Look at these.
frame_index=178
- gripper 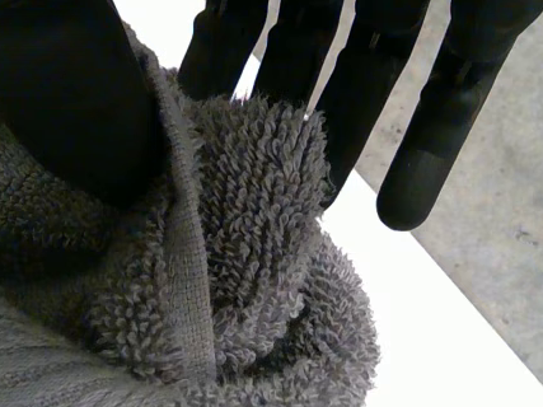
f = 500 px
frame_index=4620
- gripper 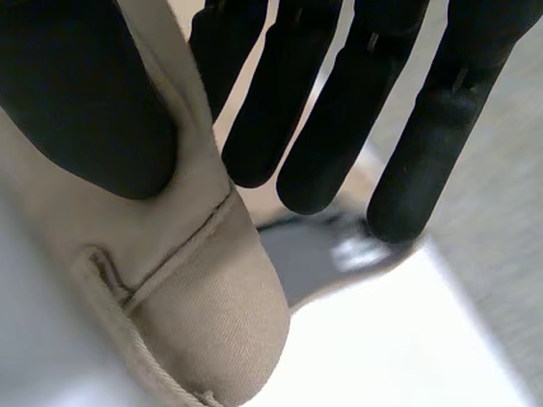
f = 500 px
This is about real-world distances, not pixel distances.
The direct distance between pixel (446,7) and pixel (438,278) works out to 0.278 metres.
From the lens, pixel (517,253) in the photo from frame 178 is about 0.648 metres away.
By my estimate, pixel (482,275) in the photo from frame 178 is 0.671 metres from the camera.
